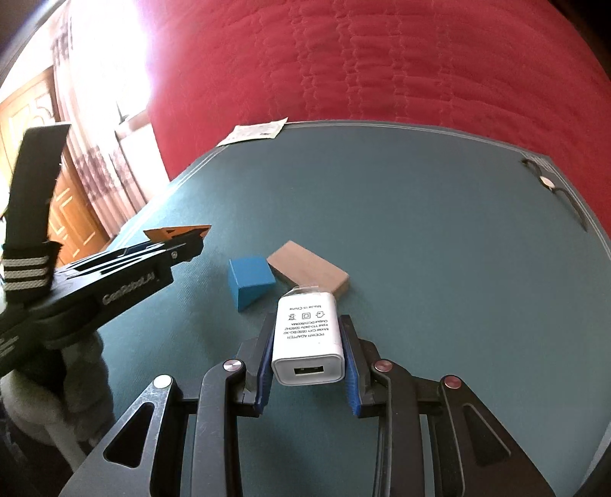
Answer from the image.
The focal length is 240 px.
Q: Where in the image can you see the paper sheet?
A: (256, 132)
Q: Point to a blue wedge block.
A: (250, 281)
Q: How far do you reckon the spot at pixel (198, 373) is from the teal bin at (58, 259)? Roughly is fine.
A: No teal bin in view.
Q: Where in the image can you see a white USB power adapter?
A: (308, 337)
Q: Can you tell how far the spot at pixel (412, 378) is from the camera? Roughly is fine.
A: 7 cm.
